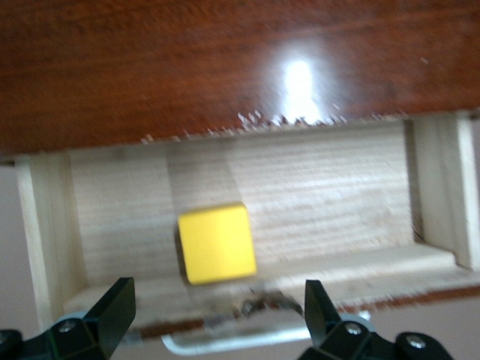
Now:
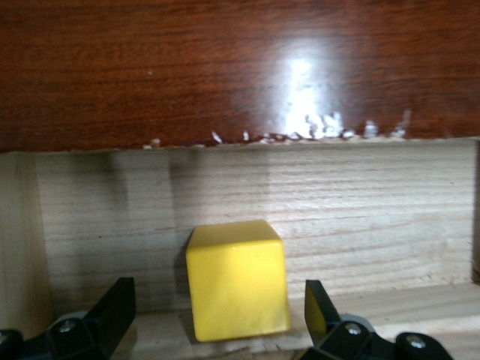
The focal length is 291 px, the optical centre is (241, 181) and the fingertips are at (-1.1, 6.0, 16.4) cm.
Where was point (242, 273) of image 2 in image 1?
[219, 232]
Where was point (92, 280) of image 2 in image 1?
[114, 254]
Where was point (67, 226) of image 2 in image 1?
[95, 213]
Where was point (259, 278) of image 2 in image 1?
[232, 235]
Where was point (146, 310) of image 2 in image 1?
[155, 274]
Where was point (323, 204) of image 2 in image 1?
[286, 186]
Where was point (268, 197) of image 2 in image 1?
[243, 183]
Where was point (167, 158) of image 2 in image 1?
[165, 157]
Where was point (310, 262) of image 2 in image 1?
[279, 232]
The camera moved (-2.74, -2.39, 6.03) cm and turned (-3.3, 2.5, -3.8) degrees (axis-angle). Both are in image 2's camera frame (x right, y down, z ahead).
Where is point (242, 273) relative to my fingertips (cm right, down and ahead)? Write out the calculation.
Match in image 1: (219, 232)
Lens distortion: small
Corrected for the turn = (219, 232) rotated by (3.3, -2.5, 3.8) degrees = (204, 213)
Disparity in y = 213 - 273 = -60 px
Pixels from centre = 213 - 181 = 32 px
Depth = (focal length * move down - pixels from centre * move ahead) / disparity = (291 * (-2.39) - 32 * 6.03) / (-60) = (-695.49 - 192.96) / (-60) = -888.45 / (-60) = 14.8 cm
Right of the camera = (x - centre x) * depth / focal length = (242 - 241) * 14.8 / 291 = 0.1 cm
Down from the camera = (y - centre y) * depth / focal length = (273 - 181) * 14.8 / 291 = 4.7 cm
From the fingertips = (right, down, depth) - fingertips = (0.1, 4.7, 14.8) - (-1.1, 6.0, 16.4) = (1.2, -1.3, -1.6) cm
Would closing now pinch that exact spot? maybe
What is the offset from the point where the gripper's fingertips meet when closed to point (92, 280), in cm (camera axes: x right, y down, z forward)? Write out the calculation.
Match in image 1: (114, 254)
Lens distortion: small
Corrected for the turn = (114, 254) rotated by (3.3, -2.5, 3.8) degrees = (96, 229)
Disparity in y = 229 - 280 = -51 px
Pixels from centre = 229 - 181 = 48 px
Depth = (focal length * move down - pixels from centre * move ahead) / disparity = (291 * (-2.39) - 48 * 6.03) / (-51) = (-695.49 - 289.44) / (-51) = -984.93 / (-51) = 19.3 cm
Right of the camera = (x - centre x) * depth / focal length = (92 - 241) * 19.3 / 291 = -9.9 cm
Down from the camera = (y - centre y) * depth / focal length = (280 - 181) * 19.3 / 291 = 6.6 cm
From the fingertips = (right, down, depth) - fingertips = (-9.9, 6.6, 19.3) - (-1.1, 6.0, 16.4) = (-8.8, 0.6, 2.9) cm
Would closing now pinch that exact spot? no
